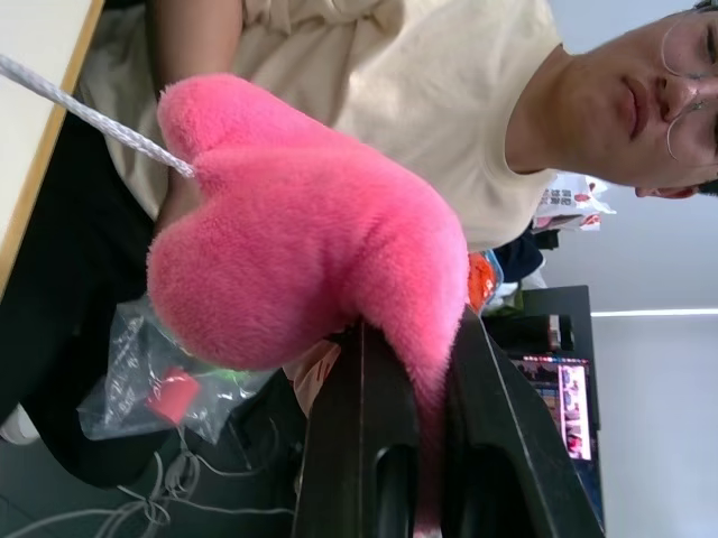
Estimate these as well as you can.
Which sits closer to the camera, the spot at pixel (561, 168) or the spot at pixel (413, 223), in this frame? Reply in plain English.
Answer: Looks like the spot at pixel (413, 223).
Camera distance of the spot at pixel (252, 181)? Reply in plain English.
Answer: It's about 7.7 centimetres away.
Give the depth of the spot at pixel (682, 54) relative to the camera. Reply in plain English.
Answer: It's roughly 34.7 centimetres from the lens.
